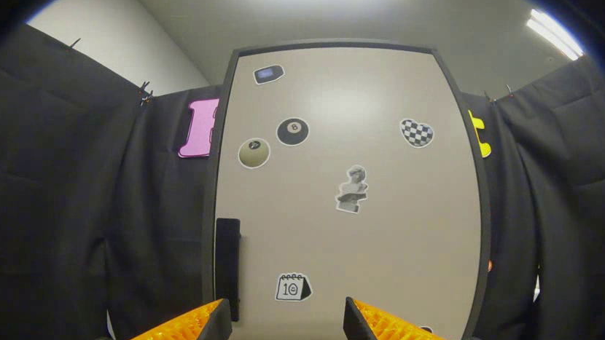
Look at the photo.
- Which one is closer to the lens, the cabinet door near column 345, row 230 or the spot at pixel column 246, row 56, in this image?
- The cabinet door near column 345, row 230 is nearer the lens.
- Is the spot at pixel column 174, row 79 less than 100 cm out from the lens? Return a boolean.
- false
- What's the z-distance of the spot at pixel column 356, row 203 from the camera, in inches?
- The camera is 11.0 in from the spot at pixel column 356, row 203.
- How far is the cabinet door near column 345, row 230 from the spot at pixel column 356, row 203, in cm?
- About 4.0 cm.
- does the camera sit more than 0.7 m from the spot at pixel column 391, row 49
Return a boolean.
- false
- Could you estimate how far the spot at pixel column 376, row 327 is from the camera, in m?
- 0.088 m from the camera.
